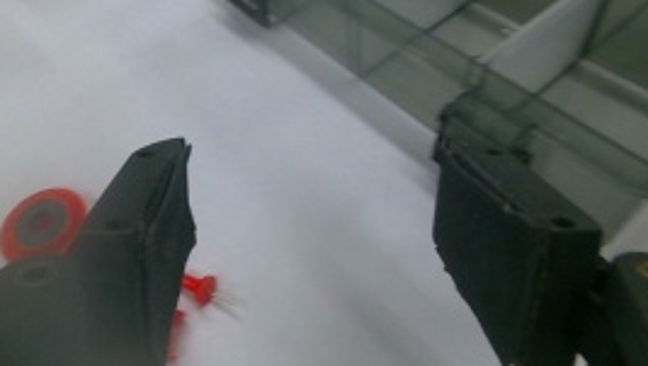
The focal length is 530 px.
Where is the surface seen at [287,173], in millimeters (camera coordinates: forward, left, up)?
(178, 13, 3)

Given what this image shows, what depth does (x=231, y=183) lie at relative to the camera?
177 millimetres

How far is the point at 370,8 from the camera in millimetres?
162

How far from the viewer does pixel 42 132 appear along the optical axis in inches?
7.70

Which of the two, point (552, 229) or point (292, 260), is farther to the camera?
point (292, 260)

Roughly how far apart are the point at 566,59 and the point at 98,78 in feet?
0.586

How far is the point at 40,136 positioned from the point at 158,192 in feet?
0.471

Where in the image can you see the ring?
[42, 221]

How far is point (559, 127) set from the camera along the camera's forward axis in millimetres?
133

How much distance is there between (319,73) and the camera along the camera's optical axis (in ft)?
0.665

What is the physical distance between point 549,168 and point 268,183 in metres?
0.084

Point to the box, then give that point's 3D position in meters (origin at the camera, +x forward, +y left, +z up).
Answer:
(503, 10), at (0.210, -0.070, 0.068)

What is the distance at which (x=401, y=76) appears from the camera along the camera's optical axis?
6.76 inches

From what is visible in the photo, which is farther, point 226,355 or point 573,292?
point 226,355

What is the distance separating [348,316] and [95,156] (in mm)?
108

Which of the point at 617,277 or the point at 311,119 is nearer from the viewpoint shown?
the point at 617,277

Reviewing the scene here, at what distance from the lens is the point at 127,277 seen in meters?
0.069

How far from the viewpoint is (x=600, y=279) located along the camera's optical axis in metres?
0.076

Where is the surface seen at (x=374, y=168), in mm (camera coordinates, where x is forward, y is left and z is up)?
(177, -16, 5)
